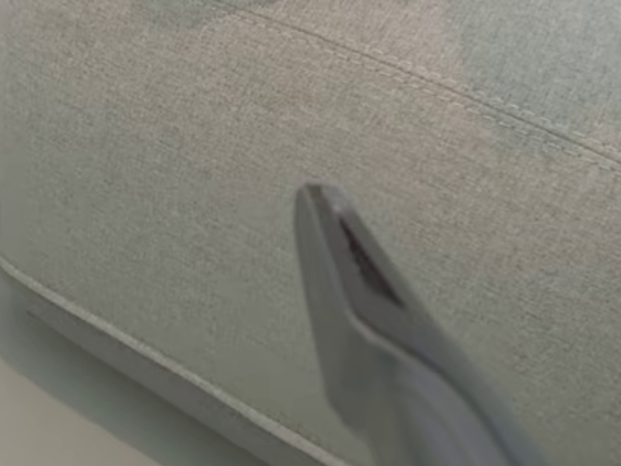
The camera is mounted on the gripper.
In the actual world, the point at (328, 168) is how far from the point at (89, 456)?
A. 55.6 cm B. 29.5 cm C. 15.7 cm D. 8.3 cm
B.
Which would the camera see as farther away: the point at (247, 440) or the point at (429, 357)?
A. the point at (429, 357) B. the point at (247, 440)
B.
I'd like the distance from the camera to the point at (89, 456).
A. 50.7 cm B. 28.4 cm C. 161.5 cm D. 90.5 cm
A.
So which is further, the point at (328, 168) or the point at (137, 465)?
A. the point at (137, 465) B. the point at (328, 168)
A.
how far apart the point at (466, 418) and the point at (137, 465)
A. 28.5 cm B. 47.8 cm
B.
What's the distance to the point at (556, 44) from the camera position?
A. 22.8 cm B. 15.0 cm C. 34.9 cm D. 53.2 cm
C.
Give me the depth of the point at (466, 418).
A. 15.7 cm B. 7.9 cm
B.
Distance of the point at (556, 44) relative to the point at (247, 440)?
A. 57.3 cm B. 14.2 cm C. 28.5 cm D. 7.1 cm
C.
